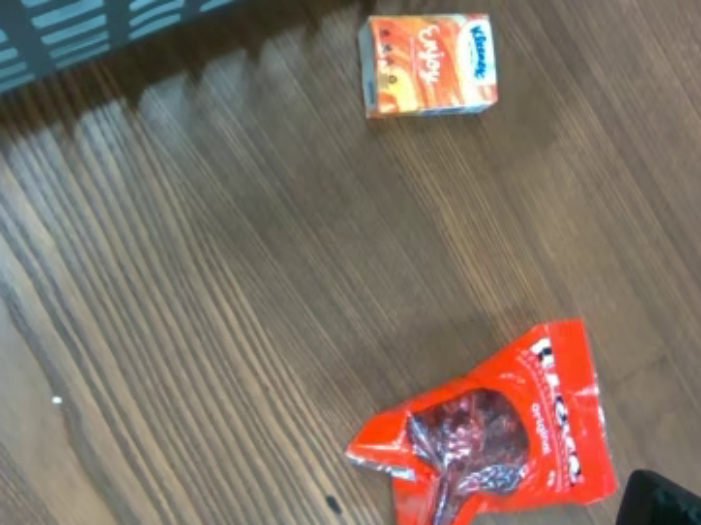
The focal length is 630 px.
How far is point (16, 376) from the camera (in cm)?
33.2
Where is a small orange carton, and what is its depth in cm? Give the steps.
Location: (426, 53)
Edge pixels: (363, 67), (495, 62)
Span in pixels = √((495 - 363)² + (67 - 62)²) = 132 px
Real span ≈ 7.7 cm
Depth = focal length × real span / span in pixels = 630 × 7.7 / 132 = 36.8 cm
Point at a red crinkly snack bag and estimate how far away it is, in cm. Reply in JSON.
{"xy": [490, 446], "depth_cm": 34.3}
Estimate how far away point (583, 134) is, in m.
0.402
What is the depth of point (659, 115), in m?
0.414
